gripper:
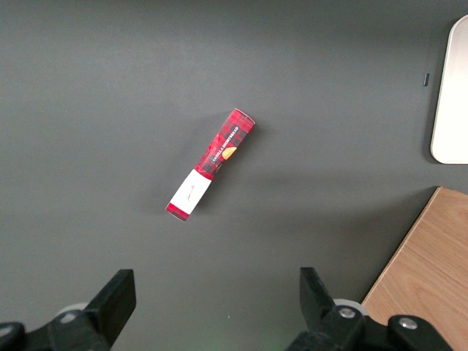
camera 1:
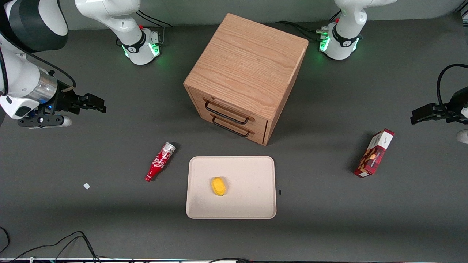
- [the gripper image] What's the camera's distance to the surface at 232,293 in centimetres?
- ~62.8 cm
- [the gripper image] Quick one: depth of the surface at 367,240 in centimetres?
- ~60.3 cm
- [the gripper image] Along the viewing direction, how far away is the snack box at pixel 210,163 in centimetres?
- ~47.4 cm
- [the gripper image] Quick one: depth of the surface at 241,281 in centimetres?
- ~62.1 cm
